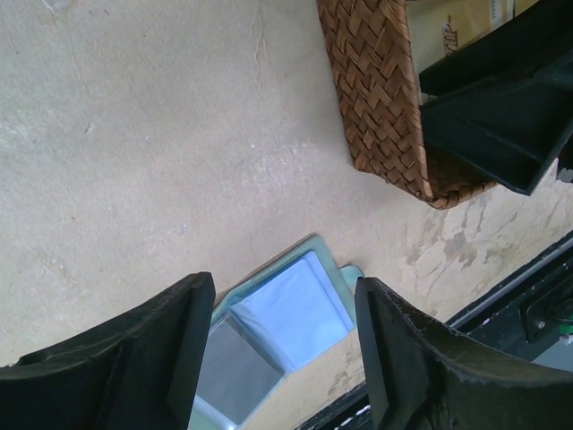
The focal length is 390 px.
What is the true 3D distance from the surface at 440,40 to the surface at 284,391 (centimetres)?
Approximately 30.2 cm
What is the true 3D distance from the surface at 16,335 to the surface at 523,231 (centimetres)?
Approximately 42.2 cm
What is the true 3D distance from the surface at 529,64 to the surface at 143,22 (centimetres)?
Approximately 18.4 cm
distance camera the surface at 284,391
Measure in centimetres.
Approximately 33.9 cm
